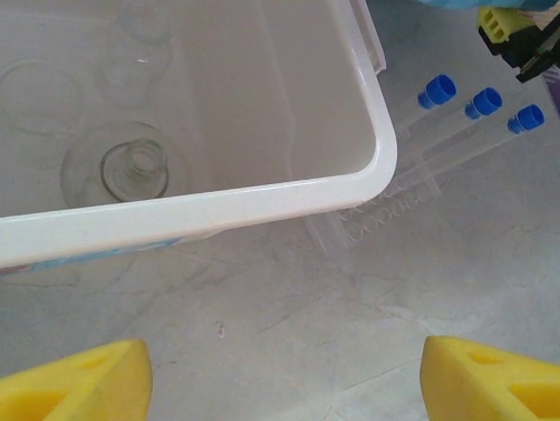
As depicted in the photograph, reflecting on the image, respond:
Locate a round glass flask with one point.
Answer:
(128,164)

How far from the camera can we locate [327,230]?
0.385 m

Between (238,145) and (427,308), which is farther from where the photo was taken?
(427,308)

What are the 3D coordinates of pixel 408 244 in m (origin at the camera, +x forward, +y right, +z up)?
(0.428, 0.126, -0.032)

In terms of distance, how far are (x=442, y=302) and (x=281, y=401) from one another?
0.635ft

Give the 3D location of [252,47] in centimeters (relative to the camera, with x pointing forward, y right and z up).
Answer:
(27.7, -1.7, 10.4)

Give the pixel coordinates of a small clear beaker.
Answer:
(144, 31)

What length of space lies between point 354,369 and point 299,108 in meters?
0.223

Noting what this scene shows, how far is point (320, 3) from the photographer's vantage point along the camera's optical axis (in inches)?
8.75

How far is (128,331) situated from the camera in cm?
28.9

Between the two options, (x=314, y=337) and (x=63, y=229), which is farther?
(x=314, y=337)

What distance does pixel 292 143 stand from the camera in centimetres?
25.5

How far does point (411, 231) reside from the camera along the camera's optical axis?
0.433 meters

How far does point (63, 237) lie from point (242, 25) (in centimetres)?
20.6

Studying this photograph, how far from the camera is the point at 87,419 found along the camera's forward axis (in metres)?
0.066

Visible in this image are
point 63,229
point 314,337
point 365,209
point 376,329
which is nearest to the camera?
point 63,229

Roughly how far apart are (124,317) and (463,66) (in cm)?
51.0

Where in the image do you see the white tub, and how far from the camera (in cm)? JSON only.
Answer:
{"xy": [266, 193], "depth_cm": 16.4}

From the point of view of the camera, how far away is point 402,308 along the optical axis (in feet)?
1.314

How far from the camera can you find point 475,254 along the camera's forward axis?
469mm
